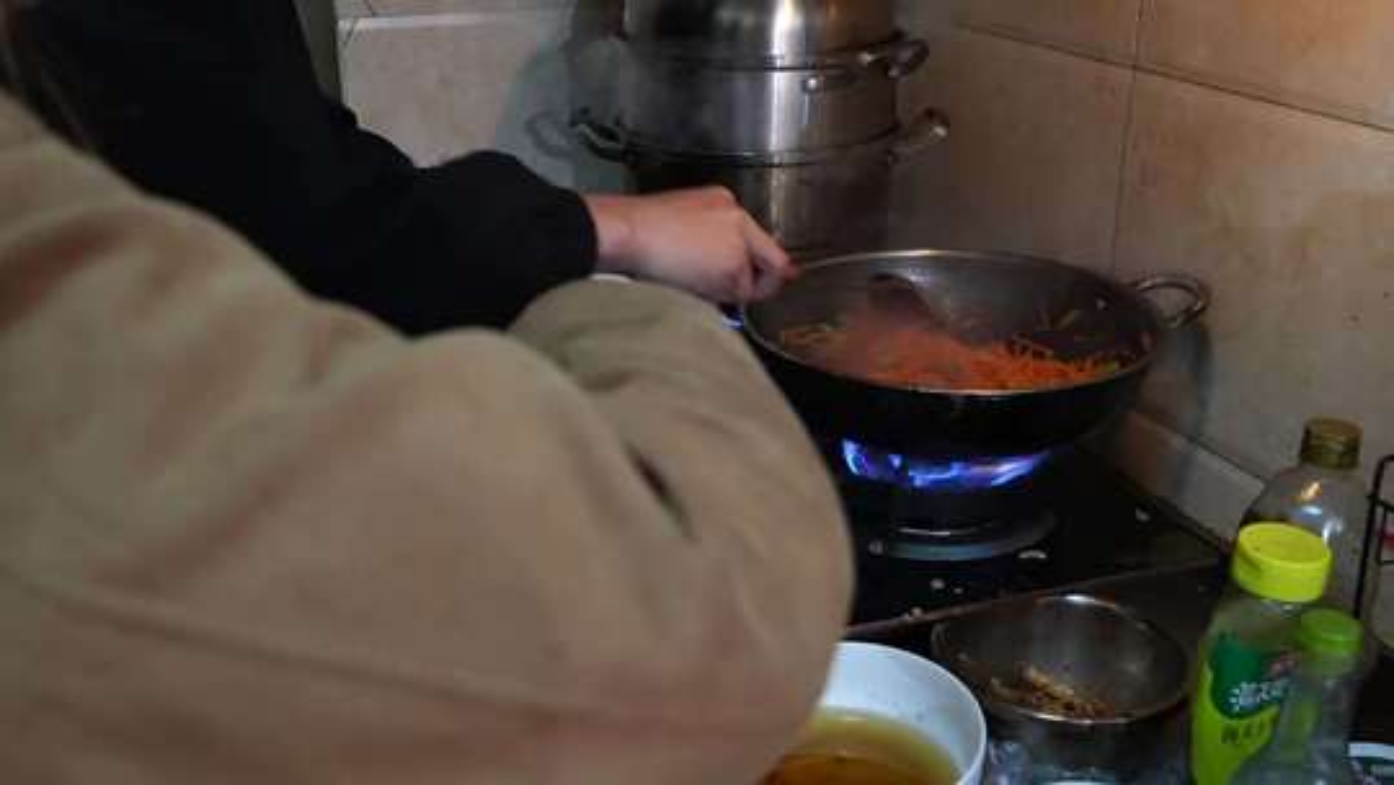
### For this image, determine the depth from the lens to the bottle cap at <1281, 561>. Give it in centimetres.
137.8 cm

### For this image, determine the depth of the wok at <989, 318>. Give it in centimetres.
182.9 cm

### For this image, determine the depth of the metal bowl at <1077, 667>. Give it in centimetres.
158.9 cm

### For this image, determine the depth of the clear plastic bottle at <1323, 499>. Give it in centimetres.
153.8 cm

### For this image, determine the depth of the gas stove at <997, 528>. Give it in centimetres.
167.6 cm

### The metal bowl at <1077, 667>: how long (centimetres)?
18.3 cm

